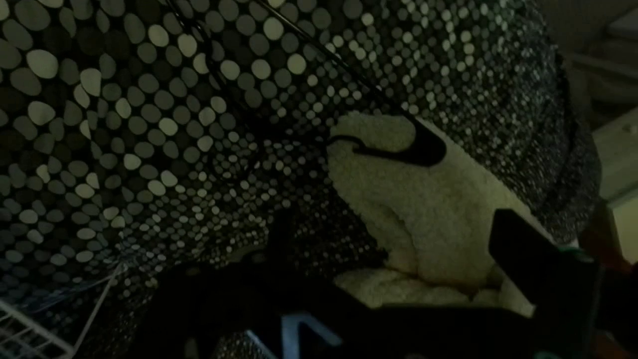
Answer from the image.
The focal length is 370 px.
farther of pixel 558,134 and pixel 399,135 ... pixel 558,134
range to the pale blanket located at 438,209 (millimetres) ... 462
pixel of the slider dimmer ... not in the image
